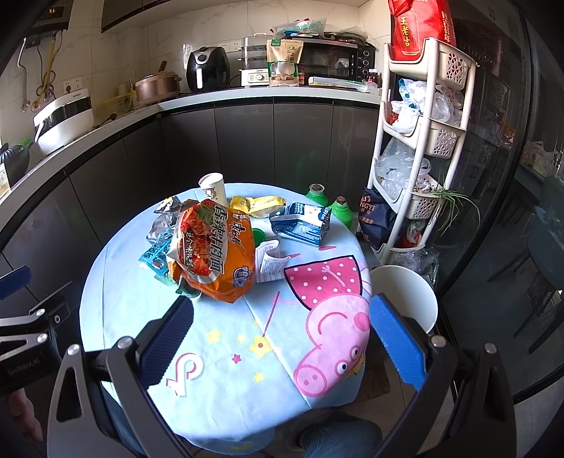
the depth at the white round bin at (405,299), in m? 0.483
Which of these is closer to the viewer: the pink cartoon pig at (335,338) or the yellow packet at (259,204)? pink cartoon pig
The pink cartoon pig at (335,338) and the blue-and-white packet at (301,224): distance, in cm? 20.7
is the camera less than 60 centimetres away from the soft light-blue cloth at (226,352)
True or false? true
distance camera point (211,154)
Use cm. 109.5
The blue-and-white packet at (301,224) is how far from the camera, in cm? 38.8
